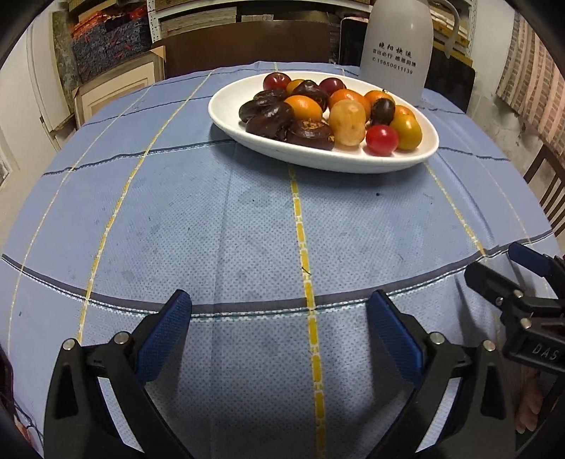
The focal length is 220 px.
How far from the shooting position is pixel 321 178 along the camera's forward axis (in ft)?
0.56

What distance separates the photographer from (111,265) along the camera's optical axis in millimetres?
124

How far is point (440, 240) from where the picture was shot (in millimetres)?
138

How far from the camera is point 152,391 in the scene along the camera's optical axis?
80 mm

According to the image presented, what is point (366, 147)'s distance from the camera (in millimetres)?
186

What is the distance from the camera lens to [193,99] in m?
0.29

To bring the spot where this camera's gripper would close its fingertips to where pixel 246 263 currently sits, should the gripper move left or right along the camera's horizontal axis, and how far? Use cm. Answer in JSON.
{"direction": "left", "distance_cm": 2.0}

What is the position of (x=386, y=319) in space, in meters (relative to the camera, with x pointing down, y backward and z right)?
(0.042, -0.089, 0.051)

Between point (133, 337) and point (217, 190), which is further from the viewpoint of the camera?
point (217, 190)

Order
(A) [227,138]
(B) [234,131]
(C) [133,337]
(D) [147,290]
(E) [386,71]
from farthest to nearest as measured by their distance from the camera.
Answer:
(E) [386,71]
(A) [227,138]
(B) [234,131]
(D) [147,290]
(C) [133,337]

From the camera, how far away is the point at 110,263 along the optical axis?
0.12 meters

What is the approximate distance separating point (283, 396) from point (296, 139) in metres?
0.17

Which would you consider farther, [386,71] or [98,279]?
[386,71]

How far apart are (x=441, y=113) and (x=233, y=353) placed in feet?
1.74

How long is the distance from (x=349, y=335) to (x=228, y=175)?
0.15 metres

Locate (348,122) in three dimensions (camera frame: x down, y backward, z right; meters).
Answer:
(-0.092, -0.159, 0.058)

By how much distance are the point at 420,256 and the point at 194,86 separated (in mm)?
469

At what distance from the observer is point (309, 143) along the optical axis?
0.16 meters

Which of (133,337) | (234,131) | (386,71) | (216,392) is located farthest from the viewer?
(386,71)

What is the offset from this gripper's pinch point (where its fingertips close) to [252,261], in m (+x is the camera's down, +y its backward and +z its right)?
(-0.018, 0.001, -0.016)

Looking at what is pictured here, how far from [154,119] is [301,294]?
1.063 ft

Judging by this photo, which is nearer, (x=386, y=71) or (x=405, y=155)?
(x=405, y=155)

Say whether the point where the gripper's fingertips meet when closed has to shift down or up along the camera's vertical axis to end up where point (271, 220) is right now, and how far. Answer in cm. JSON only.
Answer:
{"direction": "up", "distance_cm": 4.3}

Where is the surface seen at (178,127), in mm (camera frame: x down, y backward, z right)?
(-135, -234, -129)

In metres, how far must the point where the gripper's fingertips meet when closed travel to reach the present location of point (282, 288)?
0.01

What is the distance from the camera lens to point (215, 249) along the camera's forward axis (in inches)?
5.25

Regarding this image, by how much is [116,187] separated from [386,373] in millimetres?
267
